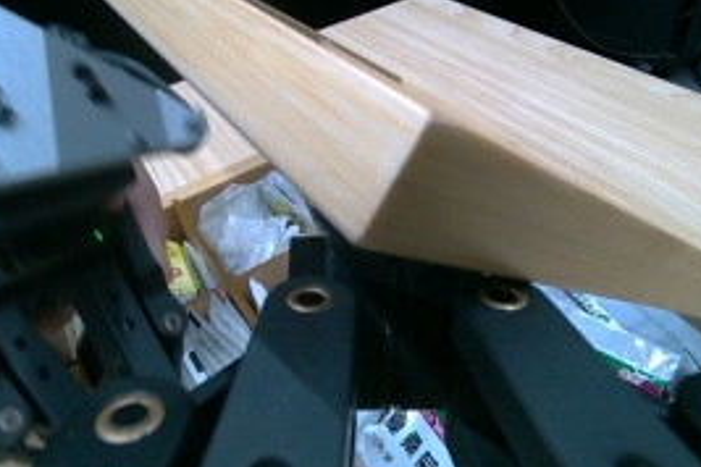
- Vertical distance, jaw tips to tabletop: 18.6 centimeters
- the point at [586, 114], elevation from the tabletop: 0.0 centimeters
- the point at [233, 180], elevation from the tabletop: 7.3 centimeters
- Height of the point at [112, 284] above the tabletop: 13.7 centimeters
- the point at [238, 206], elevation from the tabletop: 6.7 centimeters
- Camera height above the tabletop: 26.0 centimeters
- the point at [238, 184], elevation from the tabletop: 7.0 centimeters
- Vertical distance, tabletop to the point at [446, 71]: 0.0 centimeters
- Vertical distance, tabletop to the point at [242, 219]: 6.7 centimeters
